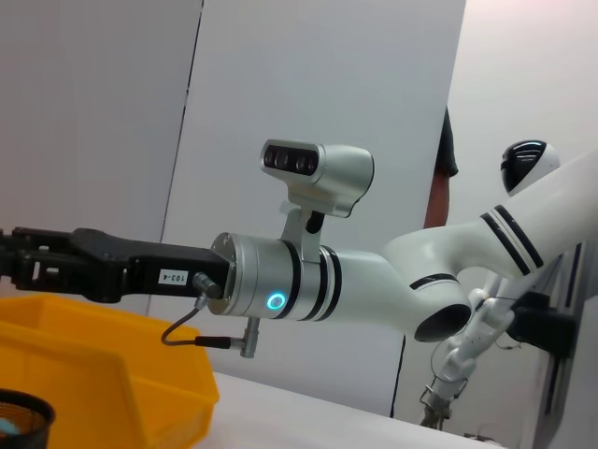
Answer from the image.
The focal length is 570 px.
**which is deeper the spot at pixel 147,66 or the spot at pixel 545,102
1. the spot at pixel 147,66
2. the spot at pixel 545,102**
2.

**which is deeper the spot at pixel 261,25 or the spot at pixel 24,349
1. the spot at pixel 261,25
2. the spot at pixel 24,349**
1.

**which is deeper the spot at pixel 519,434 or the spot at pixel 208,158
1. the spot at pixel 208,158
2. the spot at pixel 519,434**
2.

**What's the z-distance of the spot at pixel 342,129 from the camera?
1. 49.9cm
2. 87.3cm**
2.

